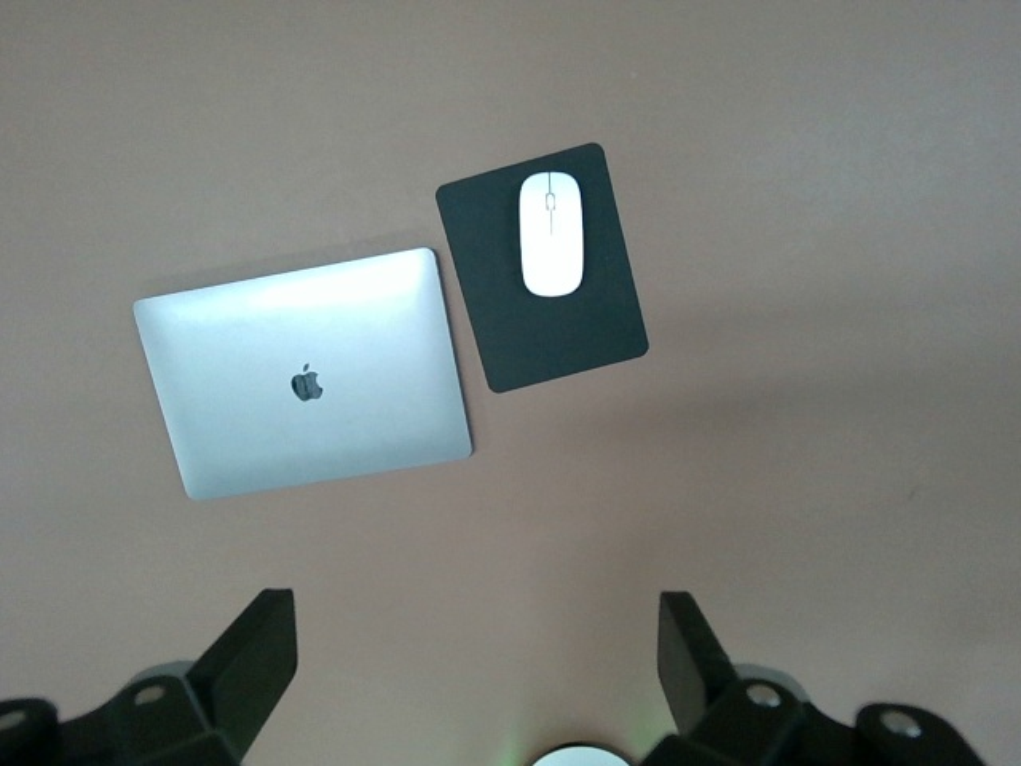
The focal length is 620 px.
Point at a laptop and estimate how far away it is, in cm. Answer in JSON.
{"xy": [307, 375], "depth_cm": 61.8}
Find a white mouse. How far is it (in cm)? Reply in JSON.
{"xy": [551, 195], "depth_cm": 56.4}
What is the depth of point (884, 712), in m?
0.099
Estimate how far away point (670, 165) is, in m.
0.585
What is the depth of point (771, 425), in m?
0.634
